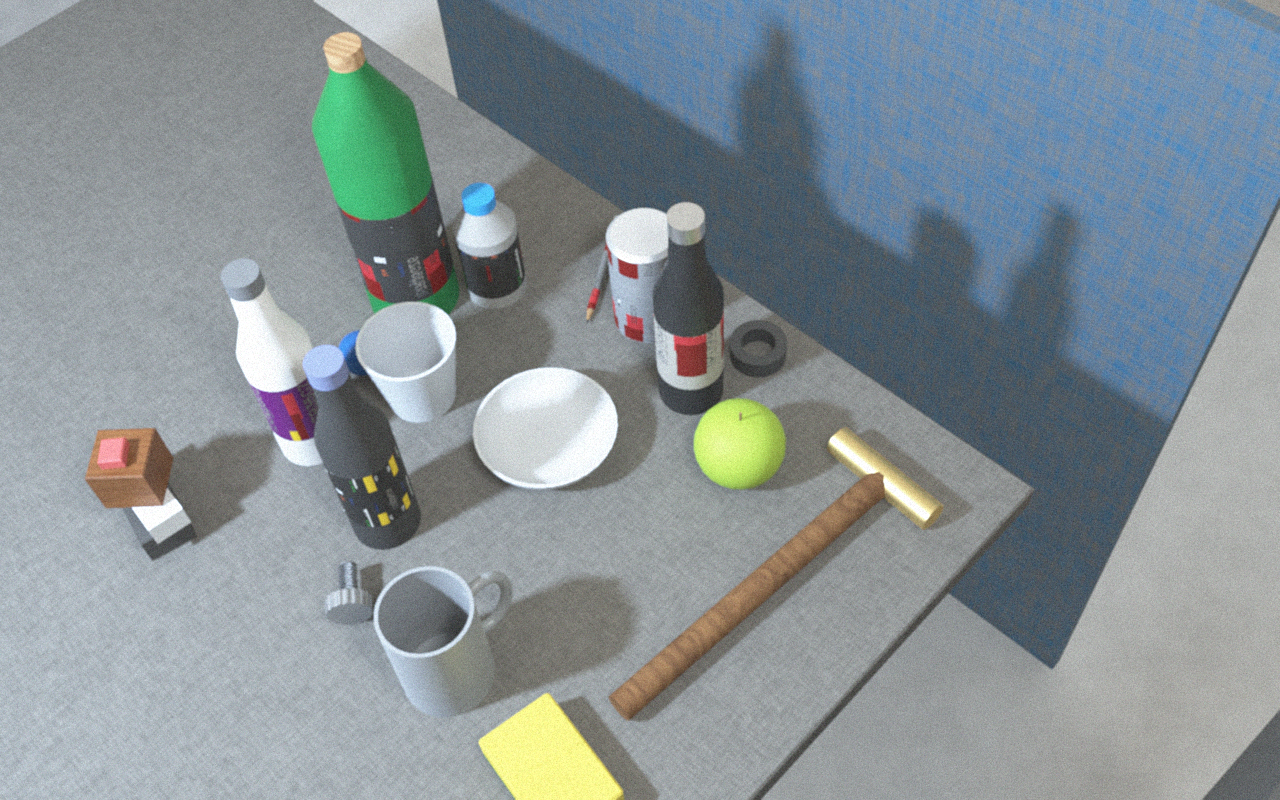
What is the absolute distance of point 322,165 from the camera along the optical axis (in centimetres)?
143.7

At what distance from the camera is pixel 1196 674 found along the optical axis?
6.575 ft

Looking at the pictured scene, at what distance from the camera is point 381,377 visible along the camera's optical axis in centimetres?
116.4

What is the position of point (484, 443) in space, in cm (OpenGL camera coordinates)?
(-13.8, -3.9, -119.4)

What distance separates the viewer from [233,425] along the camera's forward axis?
4.083ft

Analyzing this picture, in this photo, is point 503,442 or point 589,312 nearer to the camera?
point 503,442

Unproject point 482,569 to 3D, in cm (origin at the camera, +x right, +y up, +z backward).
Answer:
(-13.4, -14.4, -114.4)

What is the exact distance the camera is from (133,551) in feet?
3.844

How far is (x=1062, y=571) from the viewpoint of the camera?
1829 mm

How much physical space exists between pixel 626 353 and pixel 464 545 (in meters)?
0.245

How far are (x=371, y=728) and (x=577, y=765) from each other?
175 mm

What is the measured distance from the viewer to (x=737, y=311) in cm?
129.3

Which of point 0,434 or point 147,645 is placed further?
point 0,434

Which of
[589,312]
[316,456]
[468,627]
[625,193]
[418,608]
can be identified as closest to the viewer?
[468,627]

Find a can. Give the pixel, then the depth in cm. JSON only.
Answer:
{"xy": [636, 269], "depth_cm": 118.5}

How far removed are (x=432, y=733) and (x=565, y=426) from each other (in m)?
0.303

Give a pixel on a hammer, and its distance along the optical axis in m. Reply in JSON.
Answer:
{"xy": [782, 566], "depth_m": 1.103}

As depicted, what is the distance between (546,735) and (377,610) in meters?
0.161

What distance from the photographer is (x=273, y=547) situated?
1.167m
